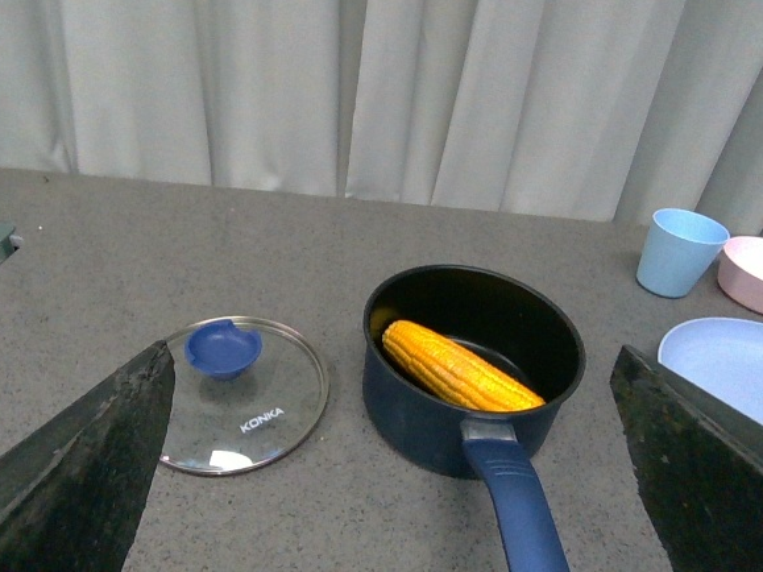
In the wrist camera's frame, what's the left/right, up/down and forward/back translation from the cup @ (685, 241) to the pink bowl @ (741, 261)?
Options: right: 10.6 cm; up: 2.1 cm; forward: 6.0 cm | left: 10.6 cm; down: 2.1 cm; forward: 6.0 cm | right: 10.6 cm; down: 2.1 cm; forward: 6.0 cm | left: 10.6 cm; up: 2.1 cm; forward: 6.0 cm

right: 10.6 cm; down: 2.1 cm; forward: 6.0 cm

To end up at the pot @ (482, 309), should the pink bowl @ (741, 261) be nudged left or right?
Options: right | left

left

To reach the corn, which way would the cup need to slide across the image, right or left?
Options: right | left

left

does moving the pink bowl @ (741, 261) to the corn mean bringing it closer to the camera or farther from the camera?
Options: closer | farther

closer

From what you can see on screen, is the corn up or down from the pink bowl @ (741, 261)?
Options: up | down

down

